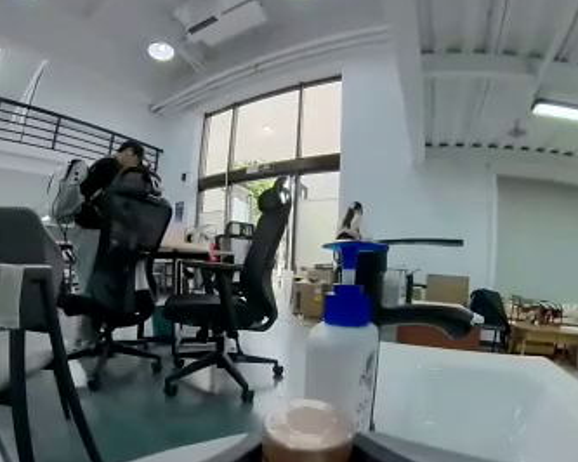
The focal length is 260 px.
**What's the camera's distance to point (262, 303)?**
1.32m.

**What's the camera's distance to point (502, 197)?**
3.34m.

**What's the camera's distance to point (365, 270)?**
0.21m.

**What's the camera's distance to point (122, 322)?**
1.28m.

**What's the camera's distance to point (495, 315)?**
2.67m.

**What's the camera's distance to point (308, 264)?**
4.84m.

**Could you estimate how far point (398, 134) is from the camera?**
4.08m.

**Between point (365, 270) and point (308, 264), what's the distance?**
4.68m.

